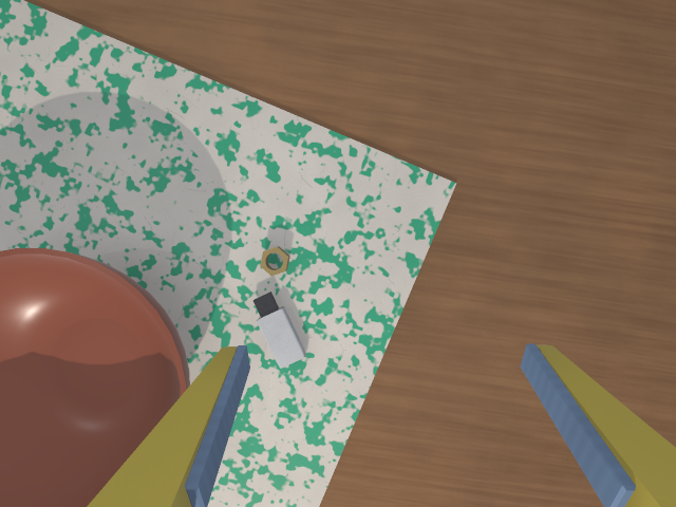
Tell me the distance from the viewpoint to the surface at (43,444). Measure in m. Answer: 0.219 m
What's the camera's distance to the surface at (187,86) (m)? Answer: 0.224 m
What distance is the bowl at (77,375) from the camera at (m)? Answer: 0.228 m
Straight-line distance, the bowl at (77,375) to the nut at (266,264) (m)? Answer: 0.140 m
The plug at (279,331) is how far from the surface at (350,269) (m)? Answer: 0.059 m
